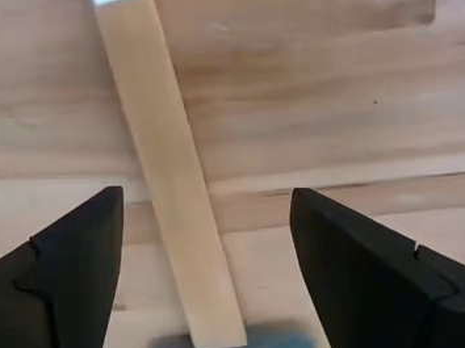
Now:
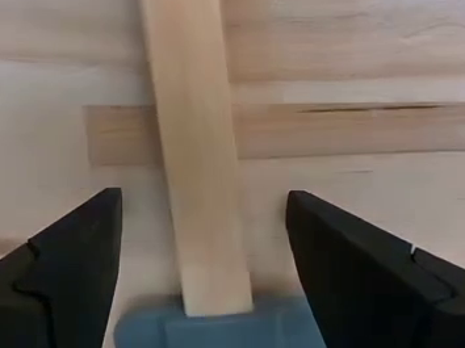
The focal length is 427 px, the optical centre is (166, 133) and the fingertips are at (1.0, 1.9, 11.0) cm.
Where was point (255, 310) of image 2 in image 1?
[249, 345]
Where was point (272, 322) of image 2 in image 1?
out of view
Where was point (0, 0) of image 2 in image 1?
[30, 139]
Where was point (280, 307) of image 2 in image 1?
[270, 341]
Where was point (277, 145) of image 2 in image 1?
[248, 220]
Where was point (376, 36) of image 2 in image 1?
[313, 139]
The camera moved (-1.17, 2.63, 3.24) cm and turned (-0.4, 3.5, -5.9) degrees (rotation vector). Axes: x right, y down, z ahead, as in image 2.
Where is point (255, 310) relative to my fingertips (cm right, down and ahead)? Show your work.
In image 1: (249, 345)
Lens distortion: small
Corrected for the turn = (249, 345) rotated by (0.4, -3.5, 5.9) degrees = (200, 346)
Disparity in x = 200 − 255 = -55 px
Pixels from centre = 200 − 166 = 34 px
Depth = (focal length × move right − pixels from centre × move ahead) ÷ disparity = (427 × (-1.17) − 34 × 3.24) ÷ (-55) = (-499.59 − 110.16) ÷ (-55) = -609.75 ÷ (-55) = 11.1 cm
Right of the camera = (x − centre x) × depth ÷ focal length = (255 − 166) × 11.1 ÷ 427 = 2.3 cm
Down from the camera = (y − centre y) × depth ÷ focal length = (310 − 133) × 11.1 ÷ 427 = 4.6 cm
Offset = (right, down, depth) − fingertips = (2.3, 4.6, 11.1) − (1.0, 1.9, 11.0) = (1.3, 2.7, 0.1) cm
Between the fingers? no
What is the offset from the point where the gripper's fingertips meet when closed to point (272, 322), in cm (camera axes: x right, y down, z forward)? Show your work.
In image 1: out of view, so can't triangulate
Depth ≈ 11.6 cm
Right of the camera = (x − centre x) × depth ÷ focal length = (272 − 166) × 11.6 ÷ 427 = 2.9 cm
Down from the camera = (y − centre y) × depth ÷ focal length = (322 − 133) × 11.6 ÷ 427 = 5.1 cm
Offset = (right, down, depth) − fingertips = (2.9, 5.1, 11.6) − (1.0, 1.9, 11.0) = (1.9, 3.2, 0.6) cm
Between the fingers? no
